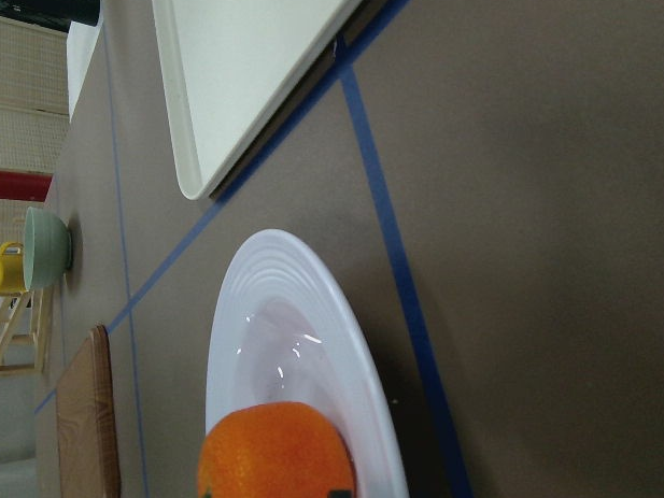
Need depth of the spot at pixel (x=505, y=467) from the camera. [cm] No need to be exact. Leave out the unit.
17
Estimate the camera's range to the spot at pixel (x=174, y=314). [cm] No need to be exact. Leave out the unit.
43
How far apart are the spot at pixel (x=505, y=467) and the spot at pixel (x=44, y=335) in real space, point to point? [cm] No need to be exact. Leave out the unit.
106
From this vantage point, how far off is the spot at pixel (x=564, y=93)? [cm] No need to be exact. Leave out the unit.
16
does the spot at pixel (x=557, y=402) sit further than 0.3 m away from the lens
no
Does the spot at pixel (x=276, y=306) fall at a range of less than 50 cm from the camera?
yes
